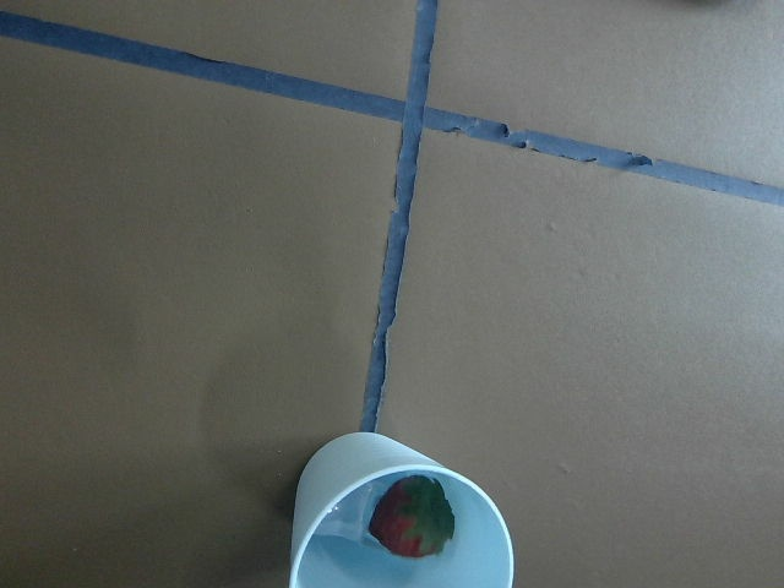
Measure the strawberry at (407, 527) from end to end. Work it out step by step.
True span: about 3.5 cm
Edges: (389, 549), (441, 488)
Apparent span = sqrt((441 - 389)^2 + (549 - 488)^2) = 80 px
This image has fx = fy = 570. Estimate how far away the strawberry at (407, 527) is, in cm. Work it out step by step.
Depth = focal length * true span / apparent span = 570 * 3.5 / 80 = 24.9 cm
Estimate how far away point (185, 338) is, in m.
0.25
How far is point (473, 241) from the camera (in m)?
0.28
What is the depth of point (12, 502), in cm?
23.3
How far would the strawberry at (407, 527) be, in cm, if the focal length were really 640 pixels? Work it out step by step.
Depth = focal length * true span / apparent span = 640 * 3.5 / 80 = 28.0 cm
